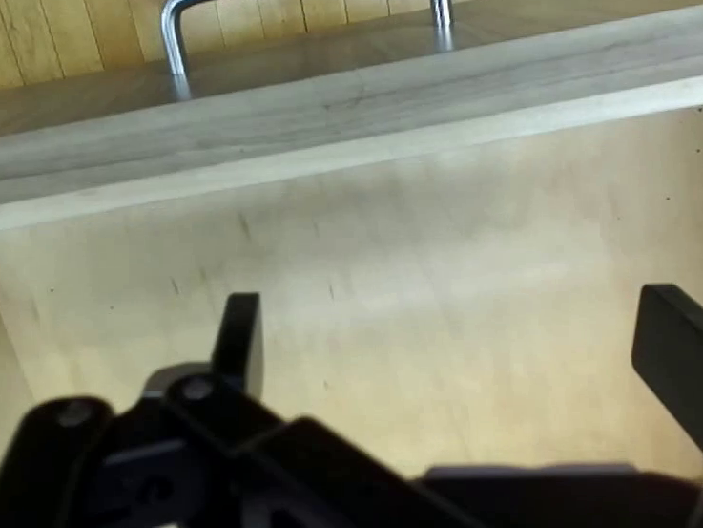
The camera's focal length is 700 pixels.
Looking through the camera, the drawer near (368, 225) is about 32.7 centimeters away.
Looking through the camera, the point at (596, 93) is about 20.1 centimeters away.
Looking through the camera, the point at (115, 383) is about 35.1 centimeters away.
